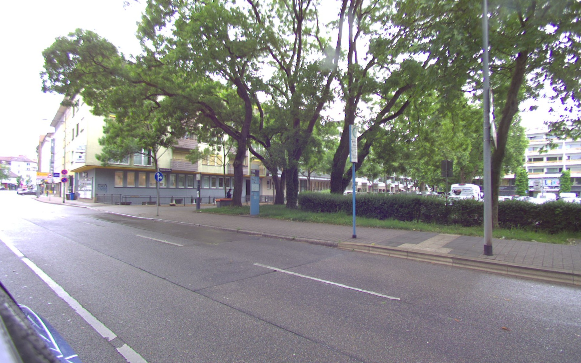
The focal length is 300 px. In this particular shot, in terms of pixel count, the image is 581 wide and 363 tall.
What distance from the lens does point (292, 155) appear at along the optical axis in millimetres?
20474

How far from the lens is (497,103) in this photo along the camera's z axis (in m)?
21.7

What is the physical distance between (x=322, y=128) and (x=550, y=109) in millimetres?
13907

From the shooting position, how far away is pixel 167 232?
36.9 ft

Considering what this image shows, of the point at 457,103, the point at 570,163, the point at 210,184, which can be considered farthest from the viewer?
the point at 570,163

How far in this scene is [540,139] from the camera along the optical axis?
262 ft

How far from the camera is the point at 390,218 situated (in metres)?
14.1

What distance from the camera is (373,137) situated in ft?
71.1

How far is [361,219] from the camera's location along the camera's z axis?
13494 millimetres

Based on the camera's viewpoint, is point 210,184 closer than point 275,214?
No

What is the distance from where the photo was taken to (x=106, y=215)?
63.0 ft

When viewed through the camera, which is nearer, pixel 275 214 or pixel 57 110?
pixel 275 214

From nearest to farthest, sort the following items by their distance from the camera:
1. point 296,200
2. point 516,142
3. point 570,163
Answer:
point 296,200
point 516,142
point 570,163

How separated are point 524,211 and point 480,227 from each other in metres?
1.74

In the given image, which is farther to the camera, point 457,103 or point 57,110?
point 57,110

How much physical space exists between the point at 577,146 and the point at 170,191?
96.2 meters

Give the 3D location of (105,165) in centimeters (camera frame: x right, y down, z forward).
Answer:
(-1661, -134, 2779)

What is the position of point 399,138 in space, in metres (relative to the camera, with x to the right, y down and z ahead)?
(7.71, -2.80, 20.52)

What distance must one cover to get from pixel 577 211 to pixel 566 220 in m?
0.40

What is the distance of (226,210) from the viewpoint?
18.5 metres

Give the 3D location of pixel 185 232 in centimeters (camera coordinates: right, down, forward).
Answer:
(-379, 193, 1143)

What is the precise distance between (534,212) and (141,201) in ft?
118

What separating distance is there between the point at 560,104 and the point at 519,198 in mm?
4463
